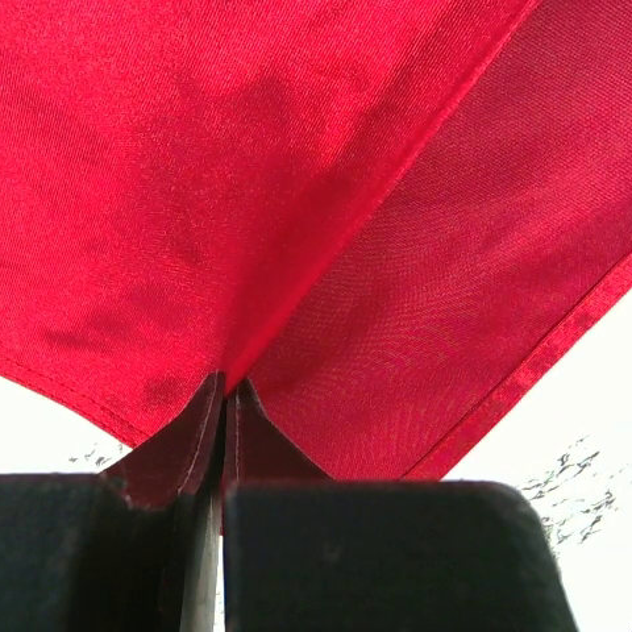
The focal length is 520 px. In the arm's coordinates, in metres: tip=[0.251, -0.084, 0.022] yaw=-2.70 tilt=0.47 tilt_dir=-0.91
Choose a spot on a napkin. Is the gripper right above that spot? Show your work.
Napkin: at (156, 196)
Spot straight below the gripper: (234, 367)
Offset right in the image ~ -0.020 m
Offset up in the image ~ 0.053 m
Image right, in the arm's axes = (cos(yaw), sin(yaw)) = (cos(-2.70), sin(-2.70)) = (-0.904, -0.427)
Image up, in the arm's axes = (-sin(yaw), cos(yaw)) = (0.427, -0.904)
Move = offset right * image right + offset up * image up = -0.020 * (-0.904, -0.427) + 0.053 * (0.427, -0.904) = (0.041, -0.039) m
New position = tip + move = (0.251, -0.084) + (0.041, -0.039) = (0.292, -0.123) m
Distance to move = sqrt(0.041**2 + (-0.039)**2) = 0.057 m
Lined up (within 0.02 m)? 0.057 >= 0.02, so no
